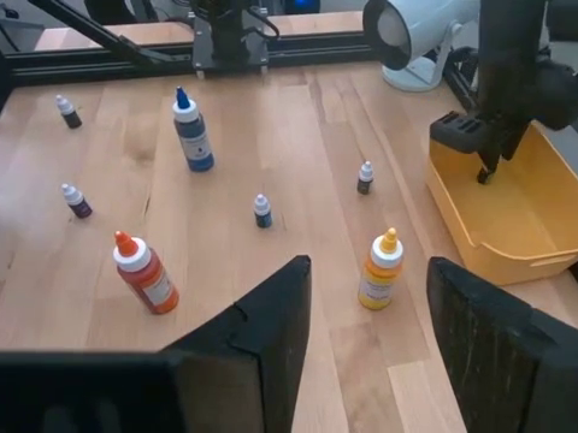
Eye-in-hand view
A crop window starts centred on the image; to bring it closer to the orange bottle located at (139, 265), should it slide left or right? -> left
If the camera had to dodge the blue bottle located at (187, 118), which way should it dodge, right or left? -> right
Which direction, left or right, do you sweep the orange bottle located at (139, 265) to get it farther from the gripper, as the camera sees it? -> left
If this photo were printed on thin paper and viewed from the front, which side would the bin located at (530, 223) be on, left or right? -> right
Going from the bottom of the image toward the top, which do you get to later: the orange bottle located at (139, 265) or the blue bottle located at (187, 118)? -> the blue bottle
